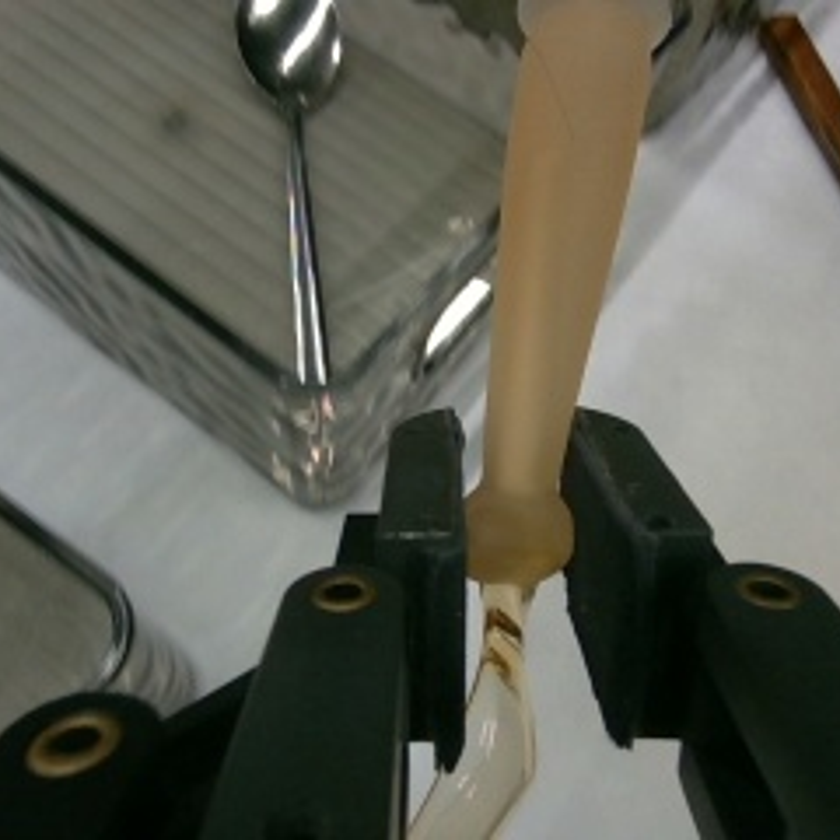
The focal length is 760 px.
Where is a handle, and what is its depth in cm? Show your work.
Location: (586, 61)
Endpoints: (498, 283), (598, 299)
Apparent size = √((598 - 498)² + (299 - 283)²) = 101 px
Actual size ≈ 1.1 cm
Distance = focal length × actual size / apparent size = 760 × 1.1 / 101 = 8.3 cm
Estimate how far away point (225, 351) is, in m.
0.14
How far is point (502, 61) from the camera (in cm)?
24.7
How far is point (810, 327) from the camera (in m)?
0.26
